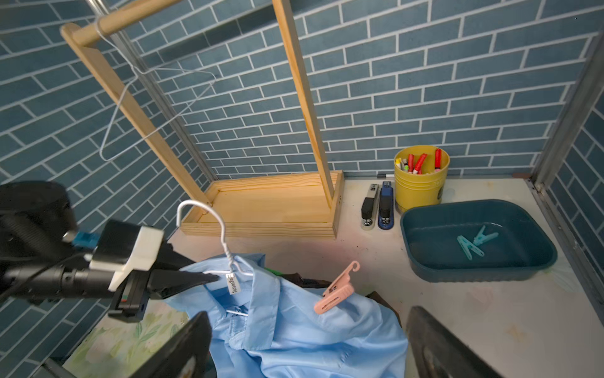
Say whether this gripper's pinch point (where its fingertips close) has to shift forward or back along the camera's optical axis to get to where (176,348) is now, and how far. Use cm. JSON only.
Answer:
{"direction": "back", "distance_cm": 2.5}

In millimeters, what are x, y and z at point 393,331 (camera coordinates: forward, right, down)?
(291, 121, 172)

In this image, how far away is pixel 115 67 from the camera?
701 millimetres

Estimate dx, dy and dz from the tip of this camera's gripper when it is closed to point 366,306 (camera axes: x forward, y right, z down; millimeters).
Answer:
(185, 81, 84)

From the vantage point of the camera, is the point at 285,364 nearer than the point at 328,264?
Yes

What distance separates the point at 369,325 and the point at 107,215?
843 millimetres

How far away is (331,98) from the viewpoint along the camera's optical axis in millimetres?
642

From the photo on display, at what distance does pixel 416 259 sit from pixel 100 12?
110.5 centimetres

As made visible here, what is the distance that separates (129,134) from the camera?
0.738 m

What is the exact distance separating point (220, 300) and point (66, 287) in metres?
0.174

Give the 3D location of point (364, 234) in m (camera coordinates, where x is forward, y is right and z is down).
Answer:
(0.584, 0.163, 0.098)

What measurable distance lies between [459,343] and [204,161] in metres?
1.076

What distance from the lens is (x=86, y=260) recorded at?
24.8 cm

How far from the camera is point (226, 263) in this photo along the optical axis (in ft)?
0.985

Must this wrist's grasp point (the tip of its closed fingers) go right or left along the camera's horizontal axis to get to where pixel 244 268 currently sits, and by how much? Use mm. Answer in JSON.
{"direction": "left", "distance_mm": 85}

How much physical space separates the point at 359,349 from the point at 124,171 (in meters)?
0.863

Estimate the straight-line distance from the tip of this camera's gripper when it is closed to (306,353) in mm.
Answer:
241

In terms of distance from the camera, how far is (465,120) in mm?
560

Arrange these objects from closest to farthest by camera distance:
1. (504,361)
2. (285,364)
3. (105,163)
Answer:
1. (285,364)
2. (504,361)
3. (105,163)

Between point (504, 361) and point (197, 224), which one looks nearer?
point (504, 361)

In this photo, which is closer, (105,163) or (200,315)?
(200,315)

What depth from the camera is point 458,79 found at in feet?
1.669

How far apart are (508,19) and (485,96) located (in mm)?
140

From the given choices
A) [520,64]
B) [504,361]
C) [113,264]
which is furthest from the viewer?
[520,64]

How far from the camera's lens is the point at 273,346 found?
11.34 inches

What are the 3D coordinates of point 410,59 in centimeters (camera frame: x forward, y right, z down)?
(51.6, 25.7, -31.0)

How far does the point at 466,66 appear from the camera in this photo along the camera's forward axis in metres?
0.488
